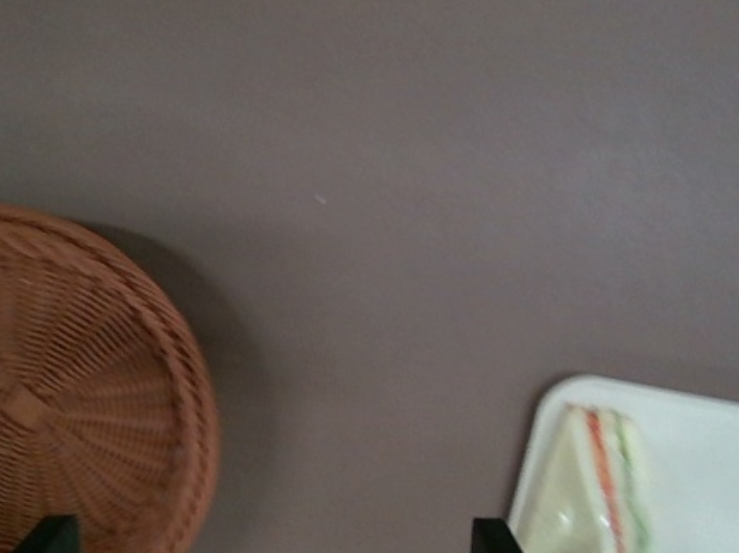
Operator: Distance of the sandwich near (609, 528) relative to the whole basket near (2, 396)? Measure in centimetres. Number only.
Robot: 43.5
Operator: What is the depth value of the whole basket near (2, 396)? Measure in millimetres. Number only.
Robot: 459
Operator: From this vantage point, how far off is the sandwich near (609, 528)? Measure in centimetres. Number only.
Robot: 45.1
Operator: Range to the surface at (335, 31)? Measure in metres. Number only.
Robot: 0.436
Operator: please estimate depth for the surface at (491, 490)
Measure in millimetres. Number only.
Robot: 479
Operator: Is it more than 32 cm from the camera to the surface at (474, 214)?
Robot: yes
